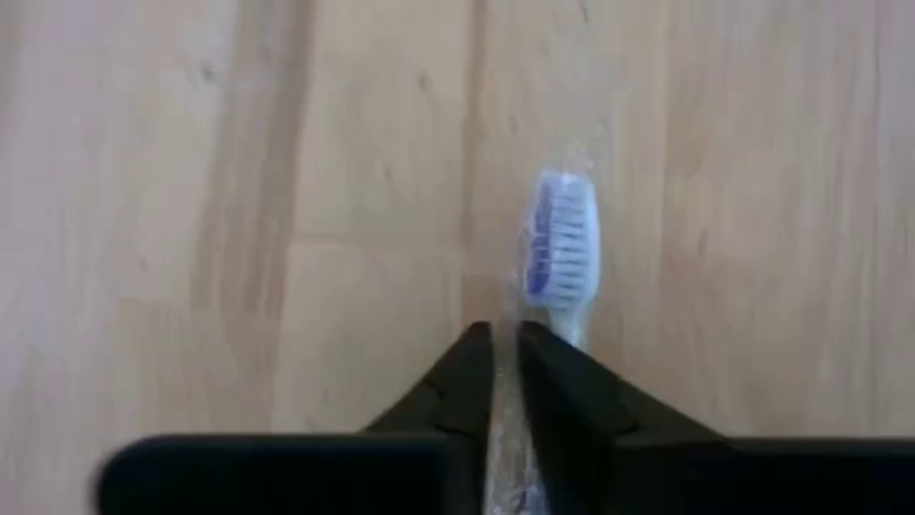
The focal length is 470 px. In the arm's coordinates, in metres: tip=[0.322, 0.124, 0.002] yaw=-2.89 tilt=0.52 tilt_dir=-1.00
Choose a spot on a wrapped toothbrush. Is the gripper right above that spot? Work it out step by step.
Wrapped toothbrush: pixel (555, 272)
Going straight down, the gripper lands at: (505, 339)
Offset right in the picture ≈ 0.012 m
Offset up in the picture ≈ 0.014 m
Picture right, in the arm's axes = (cos(yaw), sin(yaw)) = (cos(-2.89), sin(-2.89)) = (-0.969, -0.249)
Picture up, in the arm's axes = (-sin(yaw), cos(yaw)) = (0.249, -0.969)
Move = offset right × picture right + offset up × picture up = 0.012 × (-0.969, -0.249) + 0.014 × (0.249, -0.969) = (-0.008, -0.017) m
Target = tip + move = (0.322, 0.124) + (-0.008, -0.017) = (0.314, 0.107) m
Length of the move = √((-0.008)² + (-0.017)²) = 0.019 m
Lined up (within 0.02 m)? 0.019 < 0.02, so yes
